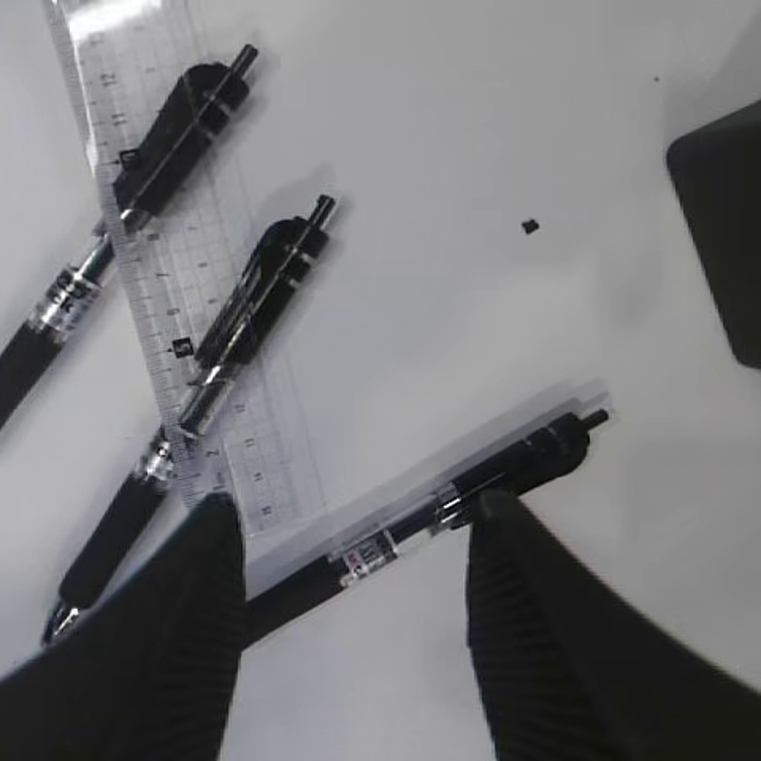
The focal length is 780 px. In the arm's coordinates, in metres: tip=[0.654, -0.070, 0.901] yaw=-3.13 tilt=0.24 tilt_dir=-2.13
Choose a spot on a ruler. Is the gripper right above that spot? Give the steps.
Ruler: at (127, 51)
Spot straight below the gripper: (297, 357)
Error right in the picture ≈ -0.043 m
Error up in the picture ≈ 0.083 m
Picture right, in the arm's axes = (cos(yaw), sin(yaw)) = (cos(-3.13), sin(-3.13)) = (-1.000, -0.012)
Picture up, in the arm's axes = (-sin(yaw), cos(yaw)) = (0.012, -1.000)
Move = error right × picture right + error up × picture up = -0.043 × (-1.000, -0.012) + 0.083 × (0.012, -1.000) = (0.044, -0.082) m
Target = tip + move = (0.654, -0.070) + (0.044, -0.082) = (0.698, -0.152) m
Length of the move = √(0.044² + (-0.082)²) = 0.093 m
Lined up (within 0.02 m)? 0.093 ≥ 0.02, so no
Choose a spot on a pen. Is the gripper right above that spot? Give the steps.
Pen: at (211, 91)
Spot straight below the gripper: (297, 357)
Error right in the picture ≈ -0.021 m
Error up in the picture ≈ 0.072 m
Picture right, in the arm's axes = (cos(yaw), sin(yaw)) = (cos(-3.13), sin(-3.13)) = (-1.000, -0.012)
Picture up, in the arm's axes = (-sin(yaw), cos(yaw)) = (0.012, -1.000)
Move = error right × picture right + error up × picture up = -0.021 × (-1.000, -0.012) + 0.072 × (0.012, -1.000) = (0.022, -0.072) m
Target = tip + move = (0.654, -0.070) + (0.022, -0.072) = (0.676, -0.142) m
Length of the move = √(0.022² + (-0.072)²) = 0.075 m
Lined up (within 0.02 m)? 0.075 ≥ 0.02, so no
